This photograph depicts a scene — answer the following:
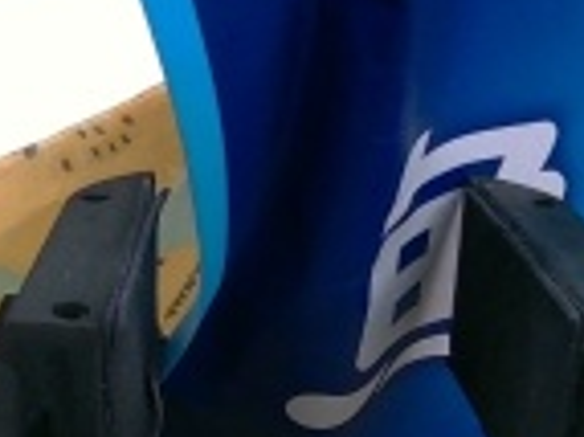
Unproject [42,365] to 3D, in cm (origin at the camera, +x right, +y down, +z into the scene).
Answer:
(-2.2, 1.3, 7.6)

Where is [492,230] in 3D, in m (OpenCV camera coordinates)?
(0.021, 0.001, 0.095)

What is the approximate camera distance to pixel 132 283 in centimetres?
8.7

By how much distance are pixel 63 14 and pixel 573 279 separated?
0.344 meters

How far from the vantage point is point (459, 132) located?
4.43 inches

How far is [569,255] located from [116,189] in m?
0.051

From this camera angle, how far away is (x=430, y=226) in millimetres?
109

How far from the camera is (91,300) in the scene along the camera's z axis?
80 mm

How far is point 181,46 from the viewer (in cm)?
8.2

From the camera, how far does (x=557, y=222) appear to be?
0.305ft

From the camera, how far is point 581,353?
0.076 m

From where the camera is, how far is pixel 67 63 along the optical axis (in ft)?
1.185

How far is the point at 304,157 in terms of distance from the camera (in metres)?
0.115

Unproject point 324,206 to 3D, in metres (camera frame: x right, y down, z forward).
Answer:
(0.004, -0.002, 0.116)
